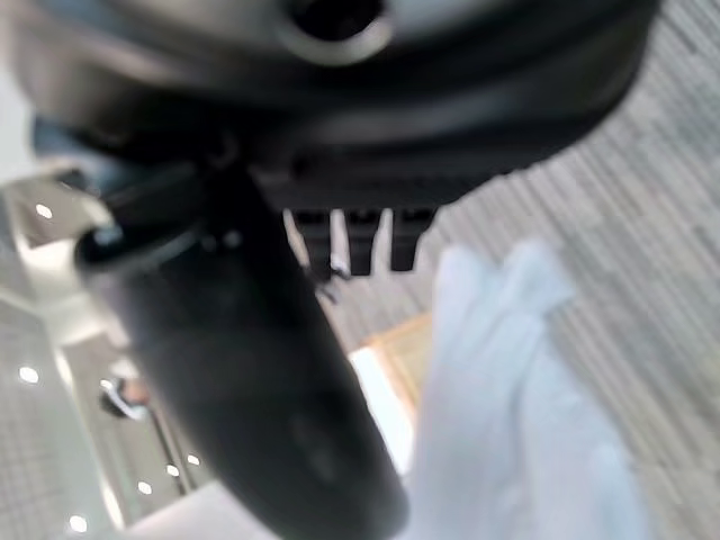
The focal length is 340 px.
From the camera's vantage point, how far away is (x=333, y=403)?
0.304 feet

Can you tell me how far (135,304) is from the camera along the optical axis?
65 millimetres

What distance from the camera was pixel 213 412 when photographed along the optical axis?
0.081 metres

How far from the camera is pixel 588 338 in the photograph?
0.897 meters

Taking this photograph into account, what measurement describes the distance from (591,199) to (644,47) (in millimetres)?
853

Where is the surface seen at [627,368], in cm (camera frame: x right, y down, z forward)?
(65.8, 21.2, 83.0)

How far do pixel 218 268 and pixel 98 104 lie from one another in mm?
33

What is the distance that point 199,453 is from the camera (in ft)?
0.280

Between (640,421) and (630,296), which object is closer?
(630,296)

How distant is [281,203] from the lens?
78 millimetres

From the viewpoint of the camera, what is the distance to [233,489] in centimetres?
8.6

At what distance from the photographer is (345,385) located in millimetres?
98

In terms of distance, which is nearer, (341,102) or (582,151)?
(341,102)

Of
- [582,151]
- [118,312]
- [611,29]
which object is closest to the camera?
[611,29]

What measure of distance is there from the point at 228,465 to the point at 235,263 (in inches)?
2.02

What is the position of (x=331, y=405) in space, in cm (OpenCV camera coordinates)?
(-0.8, 3.4, 9.2)

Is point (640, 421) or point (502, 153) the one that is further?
point (640, 421)

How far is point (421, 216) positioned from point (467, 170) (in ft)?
0.185

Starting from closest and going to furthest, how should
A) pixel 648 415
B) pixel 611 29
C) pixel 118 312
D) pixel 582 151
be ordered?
pixel 611 29, pixel 118 312, pixel 582 151, pixel 648 415

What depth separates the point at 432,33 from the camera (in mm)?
40

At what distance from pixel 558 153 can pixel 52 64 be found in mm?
82

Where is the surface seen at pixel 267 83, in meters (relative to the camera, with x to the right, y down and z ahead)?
(-0.014, -0.030, 0.051)
